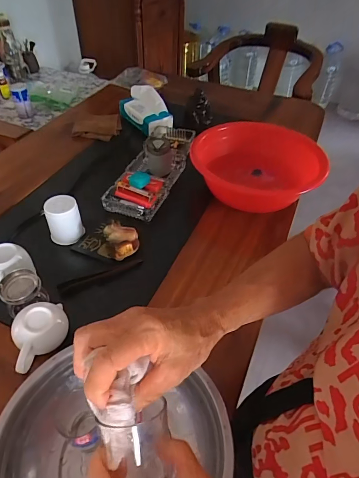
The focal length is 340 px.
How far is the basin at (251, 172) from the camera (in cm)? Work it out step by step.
Endpoints: (190, 160), (329, 160)
Real size: about 32.5 cm
Size in pixels = 329 - 190 = 139 px
Distance = focal length * real size / size in pixels = 340 * 32.5 / 139 = 79.5 cm
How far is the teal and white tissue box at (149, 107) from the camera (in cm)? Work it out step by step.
Endpoints: (130, 91), (172, 126)
Real size: about 16.7 cm
Size in pixels = sqrt((172 - 130)^2 + (126 - 91)^2) = 55 px
Distance = focal length * real size / size in pixels = 340 * 16.7 / 55 = 103.2 cm
